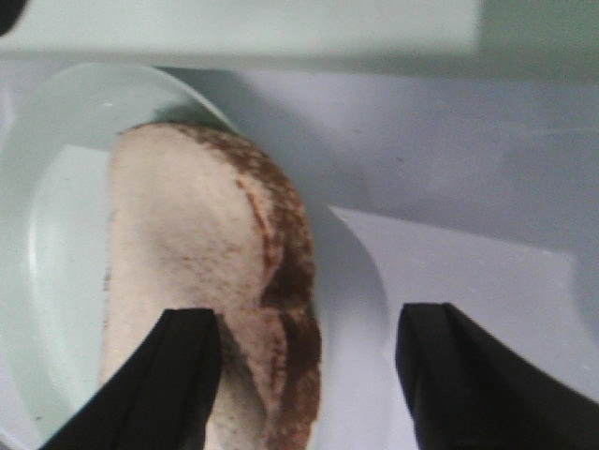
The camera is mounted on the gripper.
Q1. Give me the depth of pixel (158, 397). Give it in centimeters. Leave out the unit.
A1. 7.8

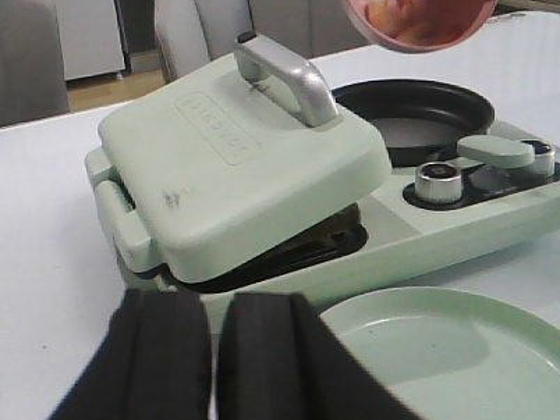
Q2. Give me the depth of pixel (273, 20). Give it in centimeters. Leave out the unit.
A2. 145.9

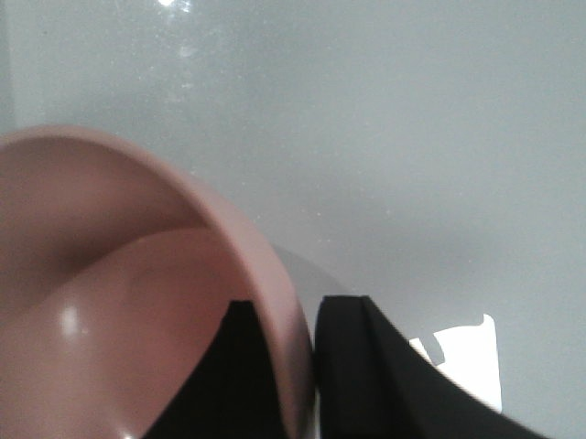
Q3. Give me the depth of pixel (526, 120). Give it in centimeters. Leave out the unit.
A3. 16.4

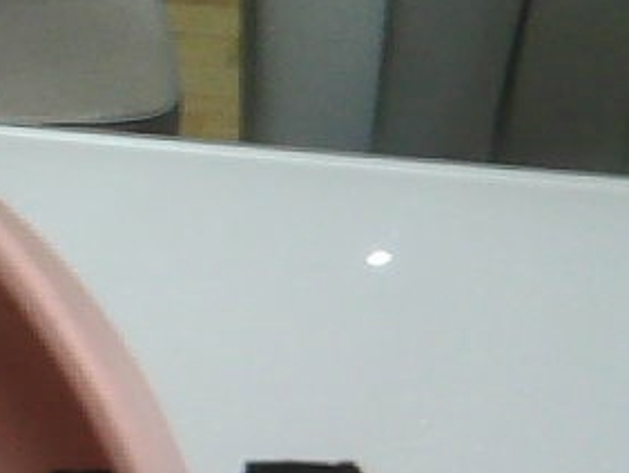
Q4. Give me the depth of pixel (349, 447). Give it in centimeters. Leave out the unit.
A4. 40.5

